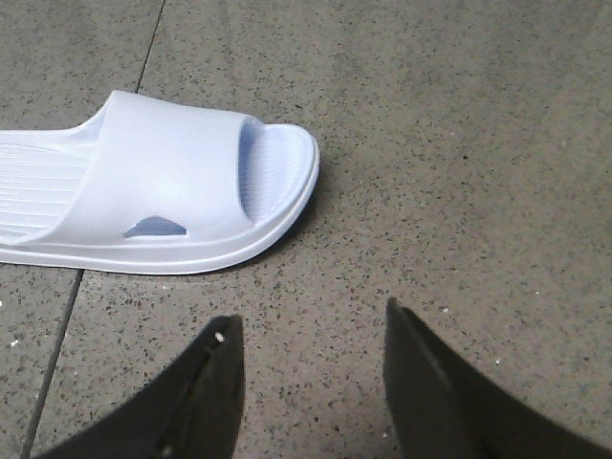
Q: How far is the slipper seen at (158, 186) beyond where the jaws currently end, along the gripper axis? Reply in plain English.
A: The slipper seen at (158, 186): 5.4 in.
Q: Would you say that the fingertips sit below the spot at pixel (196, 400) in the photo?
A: No.
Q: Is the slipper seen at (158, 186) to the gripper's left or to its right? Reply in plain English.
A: Hmm, left.
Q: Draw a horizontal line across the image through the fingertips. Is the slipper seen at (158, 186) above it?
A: Yes.
